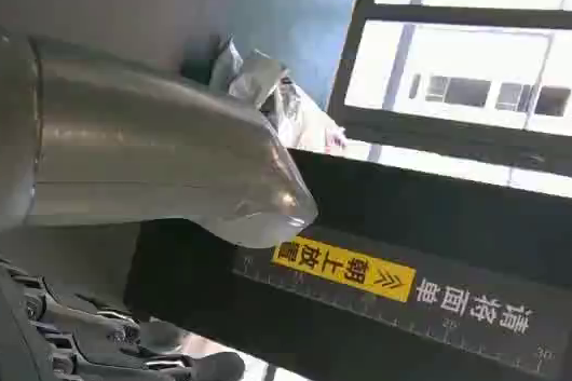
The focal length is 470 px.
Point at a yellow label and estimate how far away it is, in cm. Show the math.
Position in the image: (344, 266)
Endpoints: (339, 283), (349, 250)
Size in pixels = sqrt((349 - 339)^2 + (283 - 250)^2) = 34 px
Real size ≈ 2.3 cm
Distance = focal length * real size / size in pixels = 470 * 2.3 / 34 = 31.8 cm
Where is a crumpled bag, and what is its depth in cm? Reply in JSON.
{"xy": [268, 81], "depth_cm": 42.5}
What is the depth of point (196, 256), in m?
0.382
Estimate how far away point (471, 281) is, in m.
0.275
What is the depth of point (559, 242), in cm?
25.4
